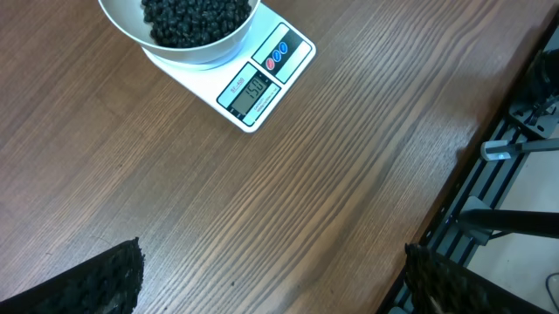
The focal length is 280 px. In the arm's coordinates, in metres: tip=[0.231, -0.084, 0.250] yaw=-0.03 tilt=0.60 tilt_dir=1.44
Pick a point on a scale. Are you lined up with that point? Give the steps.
Scale: pixel (243, 82)
Where the gripper would land if lowered straight down: (265, 214)
Error right in the picture ~ -0.031 m
Error up in the picture ~ 0.164 m
Picture right, in the arm's axes = (cos(yaw), sin(yaw)) = (cos(-0.03), sin(-0.03)) = (1.000, -0.030)
Picture up, in the arm's axes = (-sin(yaw), cos(yaw)) = (0.030, 1.000)
Move = error right * picture right + error up * picture up = -0.031 * (1.000, -0.030) + 0.164 * (0.030, 1.000) = (-0.026, 0.165) m
Goal = tip + move = (0.231, -0.084) + (-0.026, 0.165) = (0.205, 0.081) m
Distance to move = sqrt((-0.026)**2 + 0.165**2) = 0.167 m
Lined up (within 0.02 m)? 0.167 >= 0.02, so no
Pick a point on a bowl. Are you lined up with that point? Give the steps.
Bowl: pixel (220, 47)
Where the gripper would land if lowered straight down: (265, 214)
Error right in the picture ~ -0.050 m
Error up in the picture ~ 0.175 m
Picture right, in the arm's axes = (cos(yaw), sin(yaw)) = (cos(-0.03), sin(-0.03)) = (1.000, -0.030)
Picture up, in the arm's axes = (-sin(yaw), cos(yaw)) = (0.030, 1.000)
Move = error right * picture right + error up * picture up = -0.050 * (1.000, -0.030) + 0.175 * (0.030, 1.000) = (-0.045, 0.176) m
Goal = tip + move = (0.231, -0.084) + (-0.045, 0.176) = (0.186, 0.092) m
Distance to move = sqrt((-0.045)**2 + 0.176**2) = 0.182 m
Lined up (within 0.02 m)? 0.182 >= 0.02, so no
